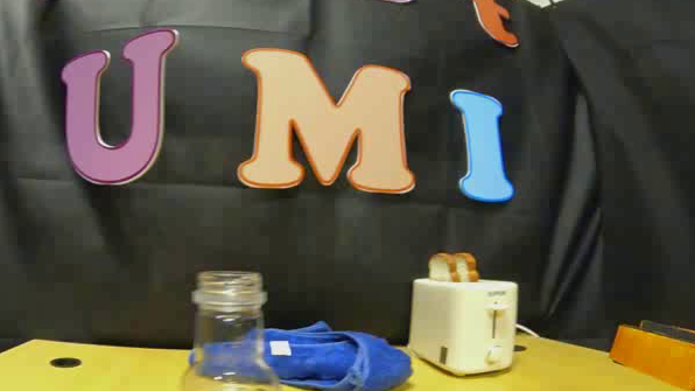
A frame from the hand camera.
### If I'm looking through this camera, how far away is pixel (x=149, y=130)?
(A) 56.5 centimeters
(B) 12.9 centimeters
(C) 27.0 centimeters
(A)

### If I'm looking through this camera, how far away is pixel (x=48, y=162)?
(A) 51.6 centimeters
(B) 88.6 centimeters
(A)

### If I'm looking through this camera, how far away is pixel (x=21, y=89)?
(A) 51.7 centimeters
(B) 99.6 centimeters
(A)

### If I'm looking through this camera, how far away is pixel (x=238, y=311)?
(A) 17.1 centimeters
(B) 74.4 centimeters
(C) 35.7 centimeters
(A)

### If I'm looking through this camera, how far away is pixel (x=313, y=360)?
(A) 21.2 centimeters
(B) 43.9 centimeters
(B)

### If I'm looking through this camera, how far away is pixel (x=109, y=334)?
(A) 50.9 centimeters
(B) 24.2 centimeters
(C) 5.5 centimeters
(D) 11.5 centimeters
(A)

